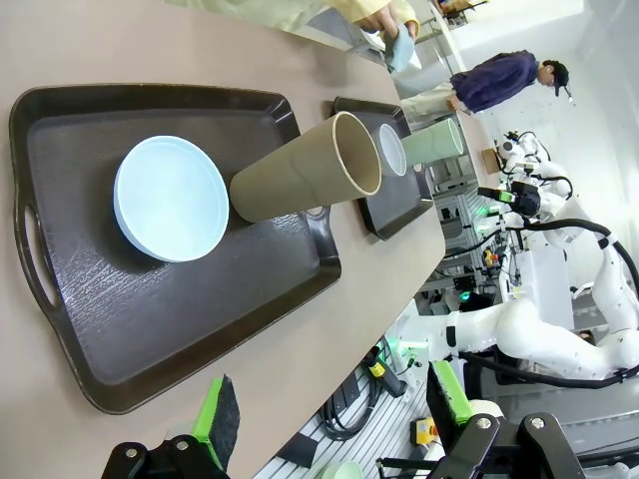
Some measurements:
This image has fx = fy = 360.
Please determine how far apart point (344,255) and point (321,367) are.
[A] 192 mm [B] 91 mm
[A] 192 mm
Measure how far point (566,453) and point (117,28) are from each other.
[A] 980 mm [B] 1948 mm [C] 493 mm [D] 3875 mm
[C] 493 mm
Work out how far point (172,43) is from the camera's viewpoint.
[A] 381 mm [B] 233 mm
[A] 381 mm
